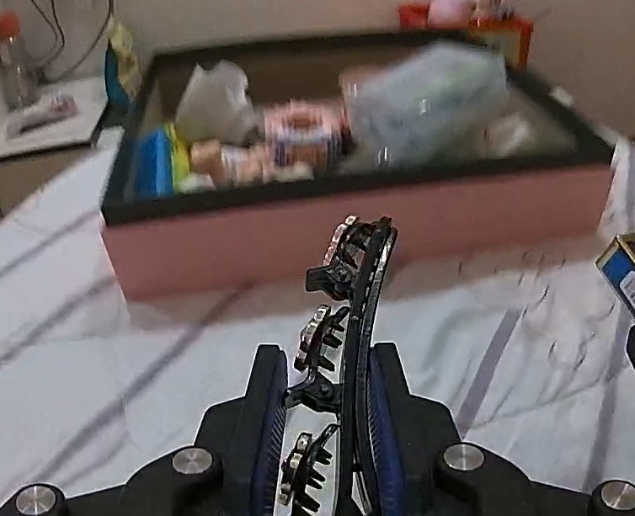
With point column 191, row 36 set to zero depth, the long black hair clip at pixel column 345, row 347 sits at -45.5 inches.
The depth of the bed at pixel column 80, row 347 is 9.0 inches.
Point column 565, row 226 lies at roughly 10.9 inches from the camera.
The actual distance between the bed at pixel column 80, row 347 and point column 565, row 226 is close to 10.5 inches.
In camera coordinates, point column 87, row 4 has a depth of 44.8 inches.
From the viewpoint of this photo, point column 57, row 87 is 47.8 inches away.
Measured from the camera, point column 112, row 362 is 8.8 inches away.
